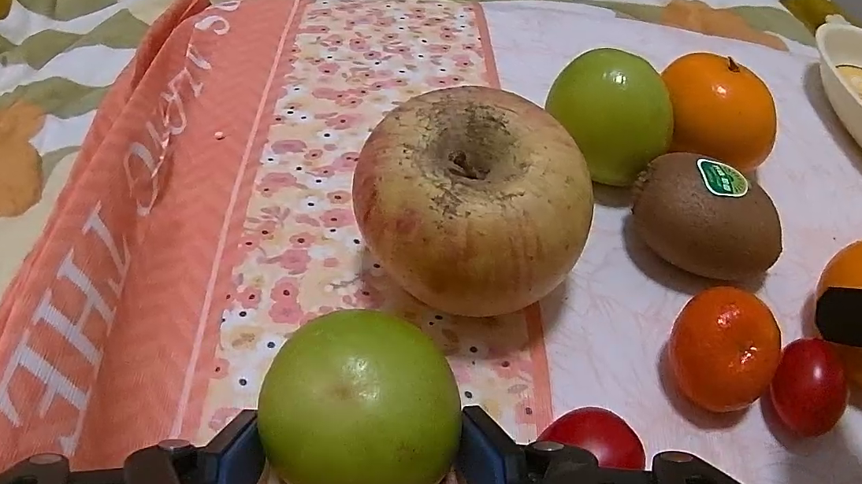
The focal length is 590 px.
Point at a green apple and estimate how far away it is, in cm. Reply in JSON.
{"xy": [361, 397], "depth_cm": 12.6}
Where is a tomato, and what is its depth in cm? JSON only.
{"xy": [807, 387], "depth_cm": 14.8}
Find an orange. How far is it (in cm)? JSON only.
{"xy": [724, 341], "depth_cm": 15.1}
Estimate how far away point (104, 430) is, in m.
0.150
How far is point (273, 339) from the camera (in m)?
0.191
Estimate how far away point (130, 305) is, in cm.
18.2
